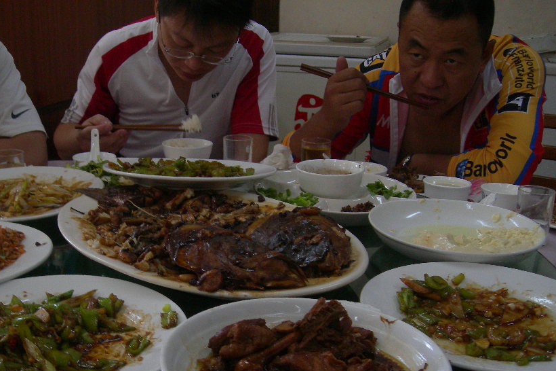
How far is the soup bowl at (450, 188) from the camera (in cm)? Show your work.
Opposite edges: (423, 185), (471, 189)
Real span ≈ 8.4 cm
Span in pixels = √((471 - 423)² + (189 - 185)²) = 48 px
Focal length ≈ 760 px
Depth = focal length · real span / span in pixels = 760 · 8.4 / 48 = 133.0 cm
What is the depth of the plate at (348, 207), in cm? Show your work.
Opposite edges: (256, 190), (416, 196)
Real span ≈ 24.3 cm
Span in pixels = √((416 - 256)² + (196 - 190)²) = 160 px
Depth = focal length · real span / span in pixels = 760 · 24.3 / 160 = 115.4 cm
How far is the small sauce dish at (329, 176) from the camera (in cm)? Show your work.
Opposite edges: (297, 179), (362, 179)
Real span ≈ 10.3 cm
Span in pixels = 362 - 297 = 65 px
Depth = focal length · real span / span in pixels = 760 · 10.3 / 65 = 120.4 cm
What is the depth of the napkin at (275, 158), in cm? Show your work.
Opposite edges: (261, 162), (293, 162)
Real span ≈ 6.0 cm
Span in pixels = 293 - 261 = 32 px
Depth = focal length · real span / span in pixels = 760 · 6.0 / 32 = 142.5 cm
